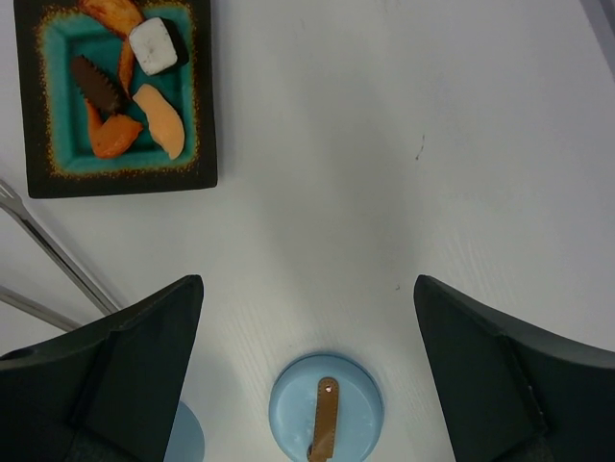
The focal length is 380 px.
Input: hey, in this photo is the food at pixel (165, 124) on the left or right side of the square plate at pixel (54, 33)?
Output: Right.
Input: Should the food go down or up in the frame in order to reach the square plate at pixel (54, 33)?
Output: Up.
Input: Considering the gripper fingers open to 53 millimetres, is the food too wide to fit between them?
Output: No.
